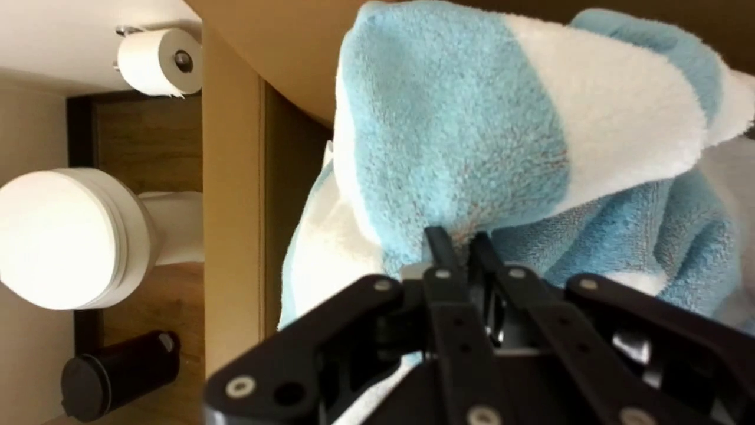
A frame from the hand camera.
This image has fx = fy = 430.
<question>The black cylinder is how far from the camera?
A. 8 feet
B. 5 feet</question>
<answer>B. 5 feet</answer>
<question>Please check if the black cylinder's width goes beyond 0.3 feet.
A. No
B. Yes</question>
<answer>B. Yes</answer>
